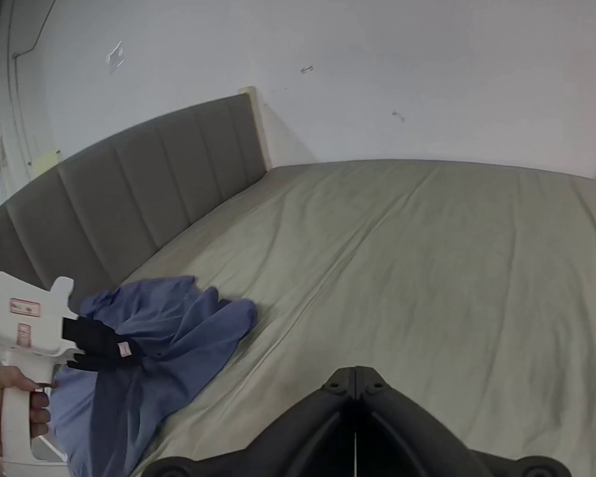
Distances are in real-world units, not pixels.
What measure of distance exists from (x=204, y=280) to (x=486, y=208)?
2.101ft

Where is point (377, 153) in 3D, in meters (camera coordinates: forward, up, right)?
(0.974, 0.340, 0.300)

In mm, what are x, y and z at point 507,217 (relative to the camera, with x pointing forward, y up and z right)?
(452, 58, 452)

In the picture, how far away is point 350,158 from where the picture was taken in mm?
1045

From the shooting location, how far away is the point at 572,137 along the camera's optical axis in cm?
53.7

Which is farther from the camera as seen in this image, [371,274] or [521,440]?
[371,274]

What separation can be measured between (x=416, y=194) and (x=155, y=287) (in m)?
0.664

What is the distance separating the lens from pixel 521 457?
0.121m

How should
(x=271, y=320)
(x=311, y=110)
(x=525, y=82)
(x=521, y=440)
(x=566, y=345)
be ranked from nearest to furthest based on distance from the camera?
(x=521, y=440)
(x=566, y=345)
(x=271, y=320)
(x=525, y=82)
(x=311, y=110)

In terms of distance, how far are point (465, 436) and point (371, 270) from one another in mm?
288

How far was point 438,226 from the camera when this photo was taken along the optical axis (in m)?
0.480

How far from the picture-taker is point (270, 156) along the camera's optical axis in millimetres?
1212

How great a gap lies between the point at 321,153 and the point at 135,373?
1006 mm

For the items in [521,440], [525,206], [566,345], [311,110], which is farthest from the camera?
[311,110]

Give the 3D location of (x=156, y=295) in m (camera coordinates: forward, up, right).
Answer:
(0.508, -0.110, -0.304)

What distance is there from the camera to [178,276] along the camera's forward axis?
1.852 feet

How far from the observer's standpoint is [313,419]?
6.8 centimetres

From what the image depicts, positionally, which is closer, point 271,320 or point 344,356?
point 344,356

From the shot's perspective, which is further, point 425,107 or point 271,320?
point 425,107

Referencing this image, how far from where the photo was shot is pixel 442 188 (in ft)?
2.074

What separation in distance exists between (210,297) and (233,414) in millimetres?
198

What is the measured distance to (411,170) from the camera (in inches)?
31.39

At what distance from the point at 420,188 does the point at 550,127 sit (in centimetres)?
59.3
